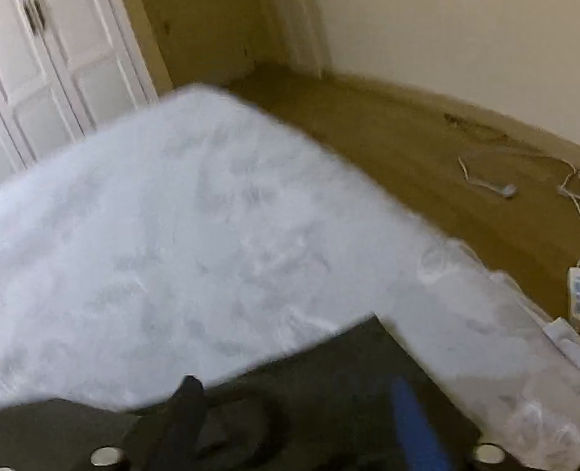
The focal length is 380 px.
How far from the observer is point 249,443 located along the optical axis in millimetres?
187

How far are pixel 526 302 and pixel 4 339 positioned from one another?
0.536 meters

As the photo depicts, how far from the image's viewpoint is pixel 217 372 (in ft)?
0.807

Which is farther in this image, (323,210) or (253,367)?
(323,210)

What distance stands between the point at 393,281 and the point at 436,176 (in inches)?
47.22

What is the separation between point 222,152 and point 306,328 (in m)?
0.419

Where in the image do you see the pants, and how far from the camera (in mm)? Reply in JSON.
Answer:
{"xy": [297, 435], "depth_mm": 187}

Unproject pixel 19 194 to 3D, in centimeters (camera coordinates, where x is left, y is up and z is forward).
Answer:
(88.0, 16.3, 102.6)

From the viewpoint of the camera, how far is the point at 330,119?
2141 mm

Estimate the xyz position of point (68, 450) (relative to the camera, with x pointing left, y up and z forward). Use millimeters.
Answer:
(161, -148, 209)

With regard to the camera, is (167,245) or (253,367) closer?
(253,367)

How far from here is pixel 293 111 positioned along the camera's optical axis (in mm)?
2456

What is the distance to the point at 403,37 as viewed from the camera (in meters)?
1.734

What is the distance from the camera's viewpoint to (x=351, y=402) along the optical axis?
19.6 cm

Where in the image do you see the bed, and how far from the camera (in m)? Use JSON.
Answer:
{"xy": [173, 249], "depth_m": 0.398}

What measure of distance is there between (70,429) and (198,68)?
4.072 m

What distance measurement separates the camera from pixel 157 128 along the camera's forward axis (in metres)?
0.960

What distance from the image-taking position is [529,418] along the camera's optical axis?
159 mm

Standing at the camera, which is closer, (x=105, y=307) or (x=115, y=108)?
(x=105, y=307)
